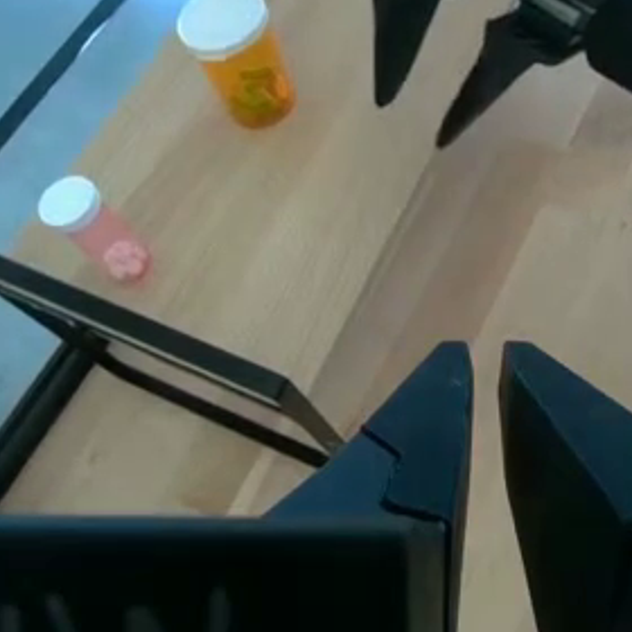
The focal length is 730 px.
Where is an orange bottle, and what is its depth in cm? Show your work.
Pixel: (222, 25)
Opposite edges: (206, 73), (275, 39)
Span in the image = √((275 - 206)² + (73 - 39)²) = 77 px
Physical span ≈ 3.9 cm
Distance from the camera = focal length × physical span / span in the image = 730 × 3.9 / 77 = 37.0 cm
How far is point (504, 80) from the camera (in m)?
0.295
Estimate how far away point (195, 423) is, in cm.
49.0
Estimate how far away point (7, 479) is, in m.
0.478
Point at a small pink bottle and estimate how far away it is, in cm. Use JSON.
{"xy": [73, 208], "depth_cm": 32.6}
